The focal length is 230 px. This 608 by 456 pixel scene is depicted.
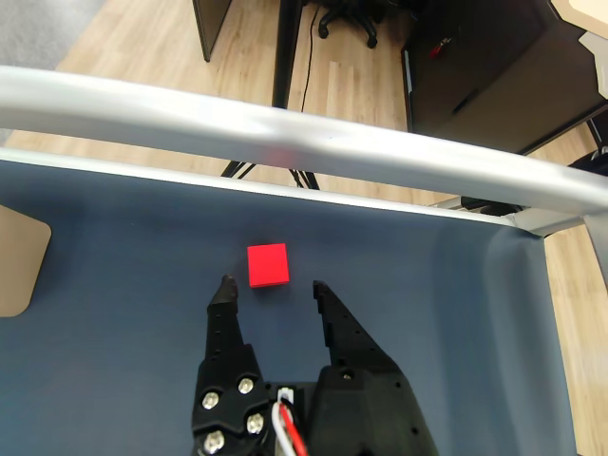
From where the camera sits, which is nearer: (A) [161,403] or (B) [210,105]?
(B) [210,105]

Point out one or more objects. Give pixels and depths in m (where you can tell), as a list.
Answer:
- red cube [269,264]
- container [19,260]
- silver rail [285,123]: 0.119 m

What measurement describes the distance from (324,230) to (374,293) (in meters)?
0.072

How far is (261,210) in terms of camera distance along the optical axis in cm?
21.2

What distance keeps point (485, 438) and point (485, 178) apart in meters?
0.218

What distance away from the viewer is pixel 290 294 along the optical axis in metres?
0.197

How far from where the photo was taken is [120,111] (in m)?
0.106

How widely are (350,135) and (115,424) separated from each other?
0.239 m

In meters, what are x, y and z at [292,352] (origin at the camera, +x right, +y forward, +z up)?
(-0.004, 0.185, -0.099)

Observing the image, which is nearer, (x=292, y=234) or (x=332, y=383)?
(x=332, y=383)

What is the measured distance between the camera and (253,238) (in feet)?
0.669

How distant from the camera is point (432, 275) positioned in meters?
0.224

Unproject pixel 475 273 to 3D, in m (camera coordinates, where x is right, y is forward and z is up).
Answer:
(0.177, 0.232, -0.045)

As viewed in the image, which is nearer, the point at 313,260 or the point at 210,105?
the point at 210,105

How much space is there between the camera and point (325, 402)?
0.242ft

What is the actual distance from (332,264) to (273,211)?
72mm

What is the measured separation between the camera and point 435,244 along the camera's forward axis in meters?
0.233

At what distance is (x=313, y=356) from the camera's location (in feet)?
0.615
